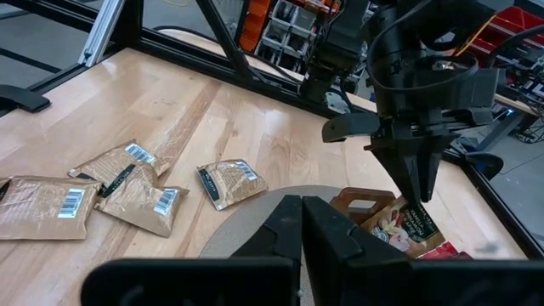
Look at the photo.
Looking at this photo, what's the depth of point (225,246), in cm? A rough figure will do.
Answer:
~26 cm
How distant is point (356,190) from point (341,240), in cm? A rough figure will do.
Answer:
~24 cm
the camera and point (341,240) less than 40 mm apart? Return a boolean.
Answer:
False
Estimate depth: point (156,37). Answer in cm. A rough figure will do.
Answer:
~51 cm
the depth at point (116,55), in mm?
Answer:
~451 mm
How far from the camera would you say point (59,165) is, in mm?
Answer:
~266 mm
